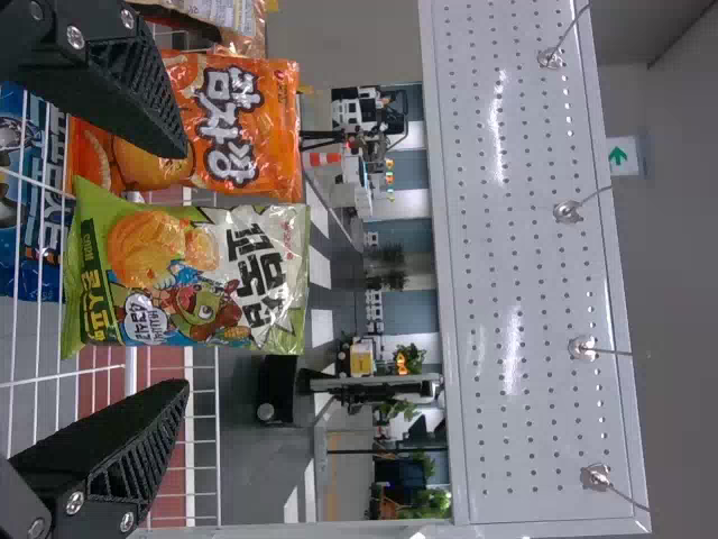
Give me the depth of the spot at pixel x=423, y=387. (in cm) About 372.1 cm.
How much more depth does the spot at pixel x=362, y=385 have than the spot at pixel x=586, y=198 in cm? Approximately 347.6 cm.
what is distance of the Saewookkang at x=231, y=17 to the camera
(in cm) The camera is 47.7 cm from the Saewookkang at x=231, y=17.
